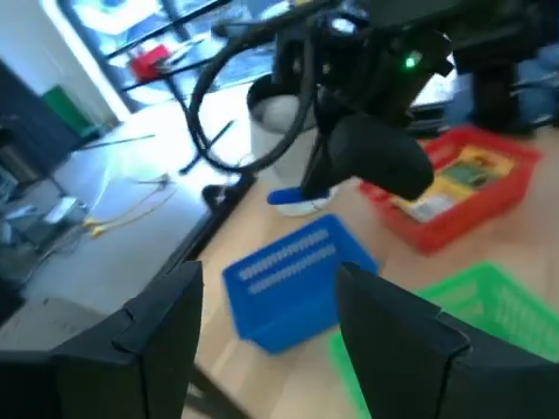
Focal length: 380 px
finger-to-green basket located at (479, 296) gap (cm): 29.4
